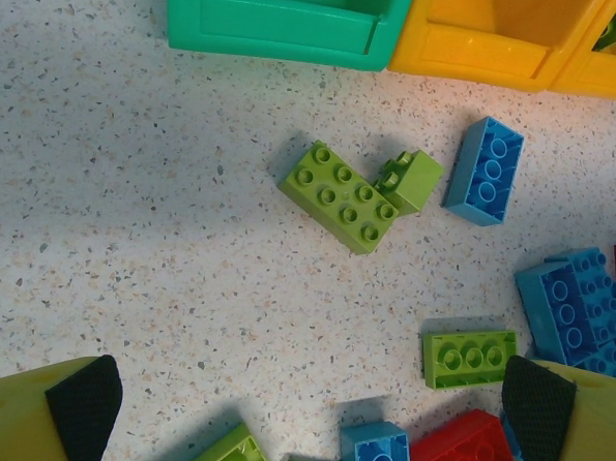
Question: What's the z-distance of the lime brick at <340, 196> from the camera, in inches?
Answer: ~8.8 inches.

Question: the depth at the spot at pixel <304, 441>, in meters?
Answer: ~0.221 meters.

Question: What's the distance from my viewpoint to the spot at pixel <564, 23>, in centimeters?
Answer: ~24.7 centimeters.

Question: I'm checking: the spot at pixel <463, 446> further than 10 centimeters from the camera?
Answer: Yes.

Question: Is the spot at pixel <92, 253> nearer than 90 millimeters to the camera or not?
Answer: No.

